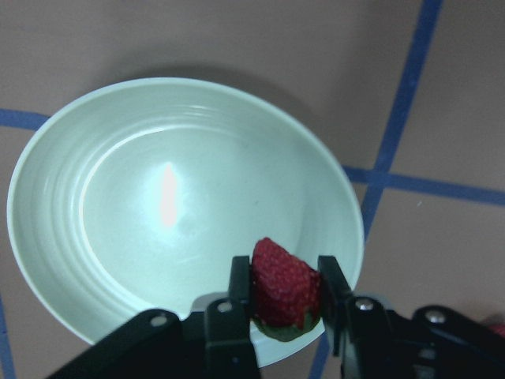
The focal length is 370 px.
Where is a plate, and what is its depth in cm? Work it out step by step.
Position in the image: (156, 179)
Edge pixels: (9, 234), (337, 162)
Apparent span = √((337 - 9)² + (234 - 162)²) = 336 px
Real span ≈ 18.8 cm
Depth = focal length · real span / apparent span = 370 · 18.8 / 336 = 20.7 cm
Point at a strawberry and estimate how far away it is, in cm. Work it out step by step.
Position in the image: (286, 286)
Edge pixels: (286, 250), (286, 341)
Apparent span = 341 - 250 = 91 px
Real span ≈ 3.4 cm
Depth = focal length · real span / apparent span = 370 · 3.4 / 91 = 13.8 cm
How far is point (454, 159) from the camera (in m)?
0.218
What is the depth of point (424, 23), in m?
0.189
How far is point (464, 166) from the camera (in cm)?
21.9
